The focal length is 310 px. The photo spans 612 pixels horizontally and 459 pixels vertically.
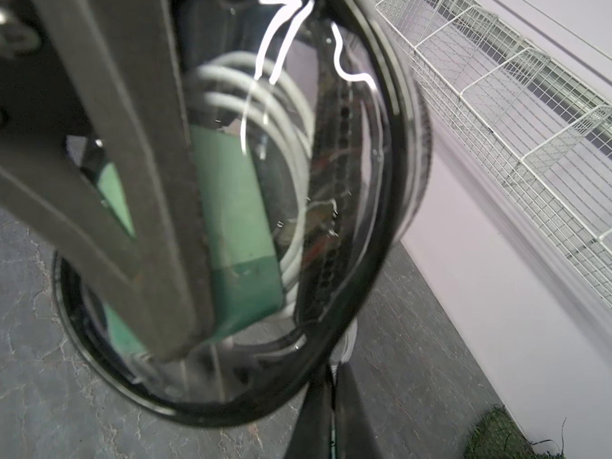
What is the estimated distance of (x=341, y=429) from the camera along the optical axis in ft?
0.227

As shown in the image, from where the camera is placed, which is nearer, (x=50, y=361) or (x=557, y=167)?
(x=50, y=361)

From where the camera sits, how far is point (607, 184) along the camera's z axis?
38.7cm

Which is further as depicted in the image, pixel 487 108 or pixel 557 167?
pixel 487 108

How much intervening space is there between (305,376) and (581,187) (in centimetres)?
53.8

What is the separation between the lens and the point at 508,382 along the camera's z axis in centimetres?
51.9

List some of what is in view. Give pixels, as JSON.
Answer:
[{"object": "black-rimmed oval case", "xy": [380, 190]}, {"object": "coiled white cable", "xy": [268, 101]}, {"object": "green plug adapter", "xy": [242, 228]}]

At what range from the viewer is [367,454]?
0.206 feet

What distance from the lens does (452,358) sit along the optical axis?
534mm

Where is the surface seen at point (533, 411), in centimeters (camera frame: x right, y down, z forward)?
(37.1, 27.5, 48.7)

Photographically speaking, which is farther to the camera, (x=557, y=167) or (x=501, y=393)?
(x=501, y=393)

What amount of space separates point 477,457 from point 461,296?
0.239m

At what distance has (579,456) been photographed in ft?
1.438

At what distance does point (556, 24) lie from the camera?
40.3 centimetres

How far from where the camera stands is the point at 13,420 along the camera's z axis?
0.969 ft

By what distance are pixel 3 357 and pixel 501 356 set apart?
0.670 m

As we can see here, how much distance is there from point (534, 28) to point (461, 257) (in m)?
0.372

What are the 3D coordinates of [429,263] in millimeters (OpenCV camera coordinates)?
(265, 67, 637)
